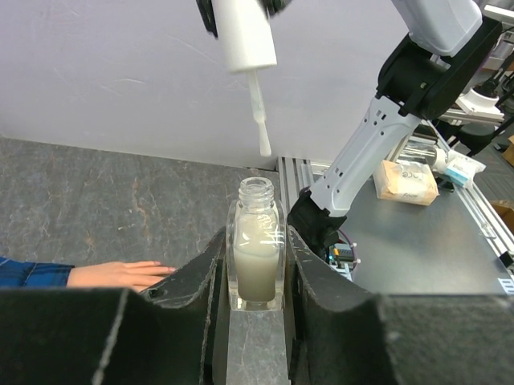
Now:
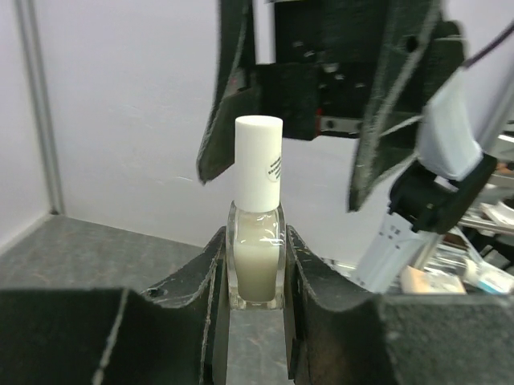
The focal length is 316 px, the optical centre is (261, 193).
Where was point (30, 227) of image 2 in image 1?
out of view
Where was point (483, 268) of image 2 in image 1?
[450, 155]
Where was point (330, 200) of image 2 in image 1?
[300, 93]
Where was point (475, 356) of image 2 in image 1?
on the gripper
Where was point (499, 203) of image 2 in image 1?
[471, 91]
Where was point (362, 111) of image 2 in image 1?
out of view
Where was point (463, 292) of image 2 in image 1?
[433, 182]
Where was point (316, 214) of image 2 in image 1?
[285, 111]
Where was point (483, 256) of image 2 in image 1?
[450, 145]
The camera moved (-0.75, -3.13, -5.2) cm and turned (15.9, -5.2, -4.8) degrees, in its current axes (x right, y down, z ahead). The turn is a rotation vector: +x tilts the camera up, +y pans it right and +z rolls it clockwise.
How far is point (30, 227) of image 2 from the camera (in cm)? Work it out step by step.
Same point in image 1: out of view, so can't triangulate
Depth by eye ~ 79.6 cm
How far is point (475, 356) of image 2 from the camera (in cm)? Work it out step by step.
Same point in image 1: it moves with the camera, so can't triangulate
Depth by eye ~ 3.0 cm
